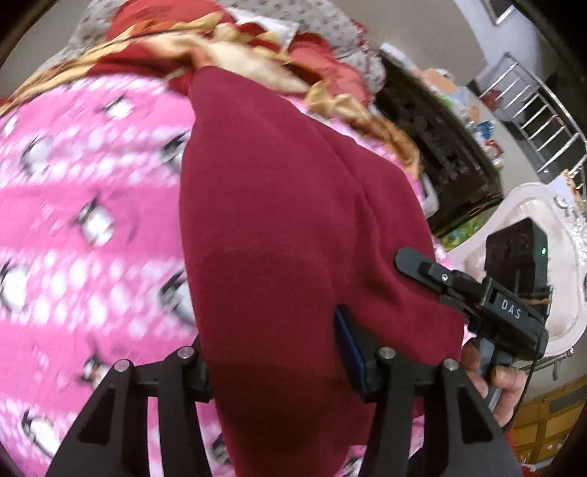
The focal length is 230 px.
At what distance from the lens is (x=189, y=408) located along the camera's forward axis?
5.1cm

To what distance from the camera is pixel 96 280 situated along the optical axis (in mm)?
137

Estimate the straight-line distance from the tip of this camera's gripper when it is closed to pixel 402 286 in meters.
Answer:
0.080

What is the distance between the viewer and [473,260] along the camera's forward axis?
49.4 cm

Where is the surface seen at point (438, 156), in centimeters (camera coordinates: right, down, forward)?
(73.3, -45.0, 80.6)

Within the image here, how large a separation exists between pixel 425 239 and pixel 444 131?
3.404ft

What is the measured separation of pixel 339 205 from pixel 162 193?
16.3cm

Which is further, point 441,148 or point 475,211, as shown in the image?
point 475,211

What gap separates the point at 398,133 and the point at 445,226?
87.6cm

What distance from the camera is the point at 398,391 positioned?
0.053 m

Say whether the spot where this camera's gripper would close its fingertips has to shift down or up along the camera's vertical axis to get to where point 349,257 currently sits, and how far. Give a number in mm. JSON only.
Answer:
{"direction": "up", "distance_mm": 31}

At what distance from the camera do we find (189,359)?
70mm

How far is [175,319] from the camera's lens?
0.524 ft

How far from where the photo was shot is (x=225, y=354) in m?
0.073

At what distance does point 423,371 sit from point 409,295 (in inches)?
2.97

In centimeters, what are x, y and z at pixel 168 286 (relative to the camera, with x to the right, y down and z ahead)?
(-9.5, 2.9, 16.8)

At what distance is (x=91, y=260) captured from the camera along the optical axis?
141 millimetres

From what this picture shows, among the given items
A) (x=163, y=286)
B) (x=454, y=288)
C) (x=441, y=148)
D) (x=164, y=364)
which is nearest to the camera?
(x=164, y=364)

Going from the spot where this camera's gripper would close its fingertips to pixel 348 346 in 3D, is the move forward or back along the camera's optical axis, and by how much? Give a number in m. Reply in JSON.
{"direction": "back", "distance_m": 0.048}

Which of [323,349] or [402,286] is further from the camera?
[402,286]

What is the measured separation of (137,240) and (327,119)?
1.091 ft

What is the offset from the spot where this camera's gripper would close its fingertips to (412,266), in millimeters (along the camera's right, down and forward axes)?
(89, -24, 6)

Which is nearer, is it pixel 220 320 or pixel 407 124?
pixel 220 320

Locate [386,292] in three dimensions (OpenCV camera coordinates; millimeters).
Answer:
(62, 25, 124)

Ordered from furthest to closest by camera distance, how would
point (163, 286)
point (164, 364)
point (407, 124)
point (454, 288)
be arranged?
1. point (407, 124)
2. point (163, 286)
3. point (454, 288)
4. point (164, 364)

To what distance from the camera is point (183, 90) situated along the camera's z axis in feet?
0.666
